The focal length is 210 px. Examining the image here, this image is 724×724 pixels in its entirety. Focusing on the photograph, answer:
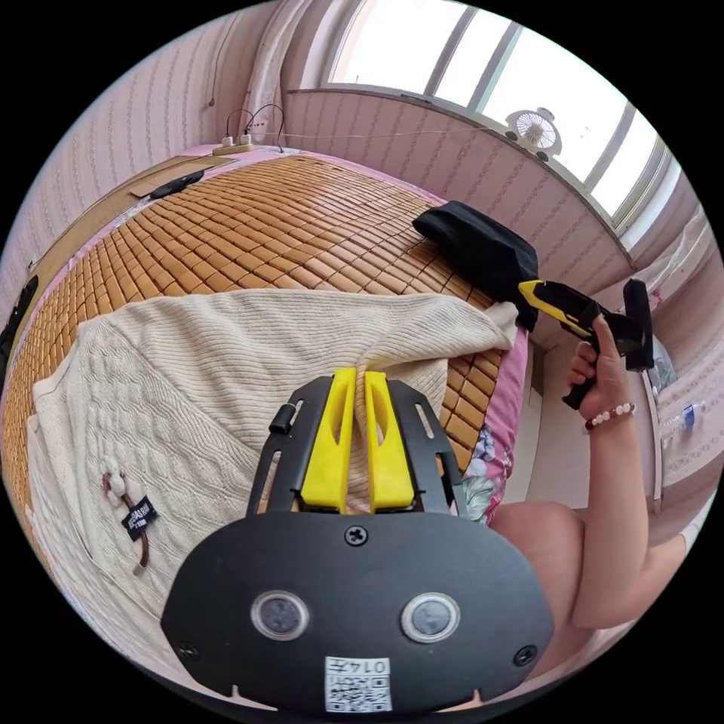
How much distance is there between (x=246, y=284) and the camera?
27.5 centimetres

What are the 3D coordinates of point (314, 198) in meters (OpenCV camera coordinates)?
(-0.138, -0.457, 0.448)

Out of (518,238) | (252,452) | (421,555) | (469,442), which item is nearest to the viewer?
(421,555)

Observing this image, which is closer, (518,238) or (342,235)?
(342,235)

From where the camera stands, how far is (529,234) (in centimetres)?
100.7

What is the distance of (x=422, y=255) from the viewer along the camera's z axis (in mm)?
408

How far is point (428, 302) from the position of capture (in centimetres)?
30.3

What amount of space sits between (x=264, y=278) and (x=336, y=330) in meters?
0.150

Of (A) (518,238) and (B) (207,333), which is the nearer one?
(B) (207,333)

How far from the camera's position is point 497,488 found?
24.2cm

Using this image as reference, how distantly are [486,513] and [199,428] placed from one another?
36.3 centimetres

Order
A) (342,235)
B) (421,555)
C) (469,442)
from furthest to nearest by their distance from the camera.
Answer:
(342,235), (469,442), (421,555)

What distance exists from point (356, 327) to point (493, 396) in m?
0.233

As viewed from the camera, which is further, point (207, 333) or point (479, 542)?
point (207, 333)

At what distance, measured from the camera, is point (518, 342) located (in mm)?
373

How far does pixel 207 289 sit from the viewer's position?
10.11 inches

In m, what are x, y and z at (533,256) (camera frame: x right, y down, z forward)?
(0.517, -0.349, 0.476)

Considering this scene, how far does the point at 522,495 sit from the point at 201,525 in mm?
1595

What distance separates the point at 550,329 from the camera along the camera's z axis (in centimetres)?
140.9

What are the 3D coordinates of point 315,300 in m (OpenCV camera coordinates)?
(-0.070, -0.097, 0.284)

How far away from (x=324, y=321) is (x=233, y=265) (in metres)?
0.199

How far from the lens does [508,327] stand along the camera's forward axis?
35.1 cm

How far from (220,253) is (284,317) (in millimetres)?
215
